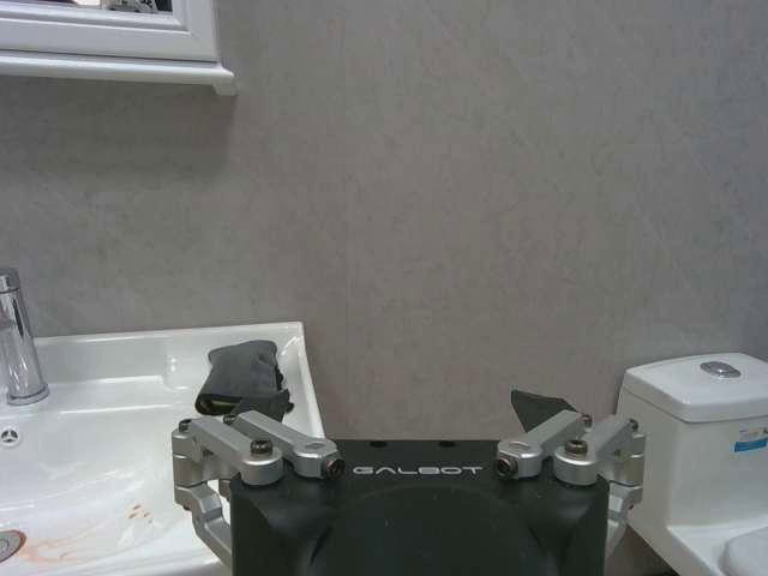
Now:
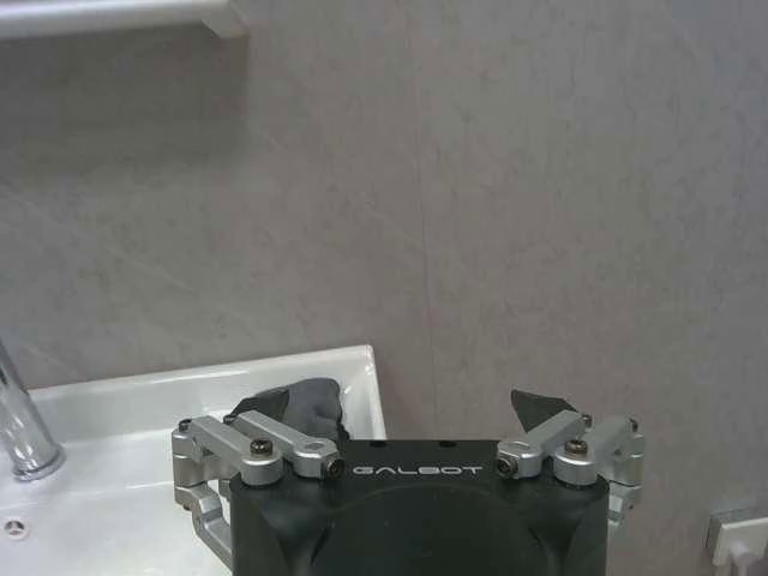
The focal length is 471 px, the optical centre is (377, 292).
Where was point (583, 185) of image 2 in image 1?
[457, 219]
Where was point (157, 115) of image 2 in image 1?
[164, 139]
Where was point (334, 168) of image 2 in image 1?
[286, 190]
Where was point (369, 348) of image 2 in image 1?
[300, 324]
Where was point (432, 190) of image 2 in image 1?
[354, 212]
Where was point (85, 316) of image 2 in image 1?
[81, 281]
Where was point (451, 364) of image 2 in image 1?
[361, 343]
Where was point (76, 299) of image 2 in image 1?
[76, 267]
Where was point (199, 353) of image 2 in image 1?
[168, 319]
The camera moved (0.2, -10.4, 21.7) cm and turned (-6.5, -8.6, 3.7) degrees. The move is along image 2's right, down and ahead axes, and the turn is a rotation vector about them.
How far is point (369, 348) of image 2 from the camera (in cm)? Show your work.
In image 1: (300, 324)
Lens distortion: small
Corrected for the turn = (300, 324) rotated by (6.5, 8.6, -3.7) degrees = (372, 273)
Shift in y = 273 − 348 = -75 px
Pixels from centre = 273 − 292 = -19 px
Depth = (focal length × move down − pixels from centre × move ahead) ÷ shift = (471 × (-10.4) − (-19) × 21.7) ÷ (-75) = (-4898.4 − (-412.3)) ÷ (-75) = -4486.1 ÷ (-75) = 59.8 cm
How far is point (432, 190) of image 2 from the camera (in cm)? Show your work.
In image 1: (354, 212)
Lens distortion: small
Corrected for the turn = (354, 212) rotated by (6.5, 8.6, -3.7) degrees = (418, 155)
Shift in y = 155 − 190 = -35 px
Pixels from centre = 155 − 292 = -137 px
Depth = (focal length × move down − pixels from centre × move ahead) ÷ shift = (471 × (-10.4) − (-137) × 21.7) ÷ (-35) = (-4898.4 − (-2972.9)) ÷ (-35) = -1925.5 ÷ (-35) = 55.0 cm
